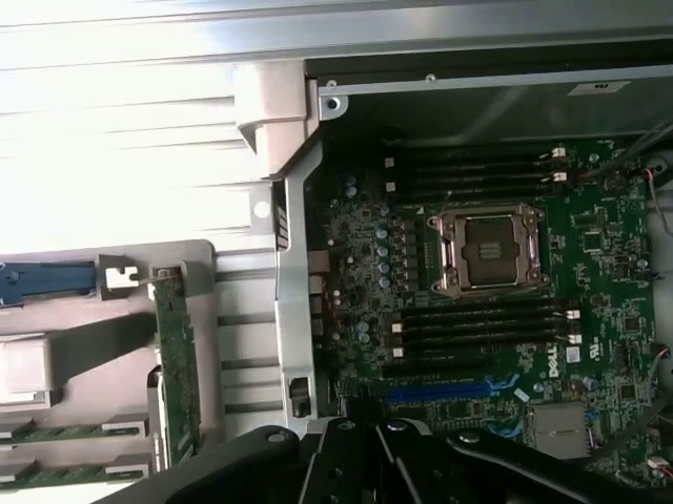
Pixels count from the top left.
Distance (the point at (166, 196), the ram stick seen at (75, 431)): 0.217 m
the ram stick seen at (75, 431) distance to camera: 0.352 m
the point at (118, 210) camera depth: 0.372 m
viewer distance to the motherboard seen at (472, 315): 0.353 m
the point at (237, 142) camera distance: 0.375 m
